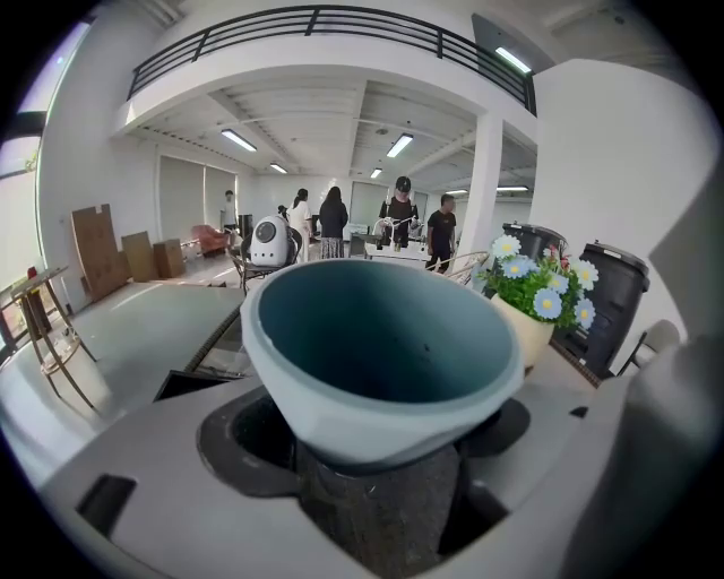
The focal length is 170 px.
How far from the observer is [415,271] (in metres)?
0.12

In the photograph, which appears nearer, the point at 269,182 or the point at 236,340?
the point at 236,340

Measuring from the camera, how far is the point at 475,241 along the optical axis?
5.716 feet

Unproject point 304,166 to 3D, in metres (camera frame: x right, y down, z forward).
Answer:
(-1.835, -3.805, 4.473)

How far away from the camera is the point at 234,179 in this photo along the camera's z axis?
3768mm

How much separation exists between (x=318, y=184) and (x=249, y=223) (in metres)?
2.44

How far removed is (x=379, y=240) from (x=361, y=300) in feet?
5.71

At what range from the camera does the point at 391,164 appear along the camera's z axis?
4094mm

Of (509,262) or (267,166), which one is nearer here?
(509,262)

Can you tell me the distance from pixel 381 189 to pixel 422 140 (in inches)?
86.45

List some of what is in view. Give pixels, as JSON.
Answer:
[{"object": "cup", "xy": [385, 352]}]

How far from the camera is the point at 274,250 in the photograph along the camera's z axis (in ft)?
3.91

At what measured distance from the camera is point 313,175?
451.6 centimetres

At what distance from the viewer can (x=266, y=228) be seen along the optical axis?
1176 mm

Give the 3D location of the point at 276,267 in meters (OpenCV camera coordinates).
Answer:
(-0.673, -0.169, 1.224)

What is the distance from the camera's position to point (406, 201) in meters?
1.87

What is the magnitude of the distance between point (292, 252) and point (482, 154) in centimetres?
231.8

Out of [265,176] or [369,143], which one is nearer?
[369,143]
